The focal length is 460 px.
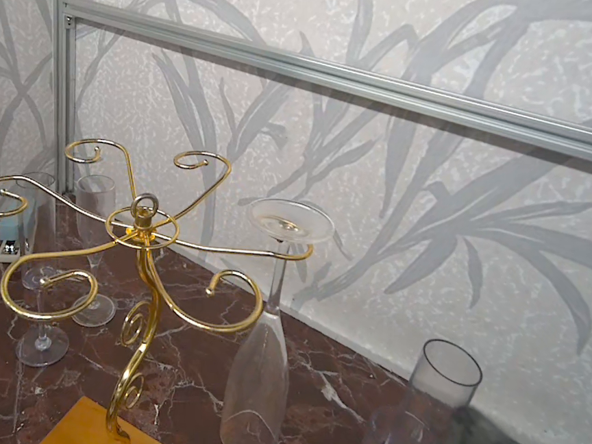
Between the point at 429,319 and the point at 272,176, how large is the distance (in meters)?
0.315

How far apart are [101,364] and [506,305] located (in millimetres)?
561

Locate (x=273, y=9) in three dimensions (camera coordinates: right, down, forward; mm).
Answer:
(-38, -310, 694)

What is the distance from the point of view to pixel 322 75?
2.216 ft

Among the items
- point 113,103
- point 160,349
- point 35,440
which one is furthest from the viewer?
point 113,103

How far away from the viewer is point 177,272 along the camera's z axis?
0.839 m

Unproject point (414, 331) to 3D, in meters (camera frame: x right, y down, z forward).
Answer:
(0.170, 0.152, 0.786)

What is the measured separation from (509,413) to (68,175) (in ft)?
3.008

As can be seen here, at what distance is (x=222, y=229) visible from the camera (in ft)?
2.889

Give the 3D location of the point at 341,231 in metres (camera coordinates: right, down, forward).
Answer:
(0.064, 0.012, 0.780)

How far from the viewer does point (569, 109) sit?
60.4cm

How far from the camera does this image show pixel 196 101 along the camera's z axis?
0.807 m

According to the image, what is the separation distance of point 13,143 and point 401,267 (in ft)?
2.540

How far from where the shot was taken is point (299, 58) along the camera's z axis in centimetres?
68.0

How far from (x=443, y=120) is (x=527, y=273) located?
21.6 cm

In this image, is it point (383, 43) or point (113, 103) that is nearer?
point (383, 43)

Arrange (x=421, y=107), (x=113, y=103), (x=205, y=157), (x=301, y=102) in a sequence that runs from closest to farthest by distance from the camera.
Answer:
(x=421, y=107) < (x=301, y=102) < (x=205, y=157) < (x=113, y=103)

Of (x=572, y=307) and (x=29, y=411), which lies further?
(x=572, y=307)

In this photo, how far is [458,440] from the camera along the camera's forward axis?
10.1 cm

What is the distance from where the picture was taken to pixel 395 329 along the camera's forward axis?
0.800 metres

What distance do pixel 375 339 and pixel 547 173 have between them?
34.8 centimetres

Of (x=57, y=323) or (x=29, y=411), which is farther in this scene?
(x=57, y=323)

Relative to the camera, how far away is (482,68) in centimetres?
62.1
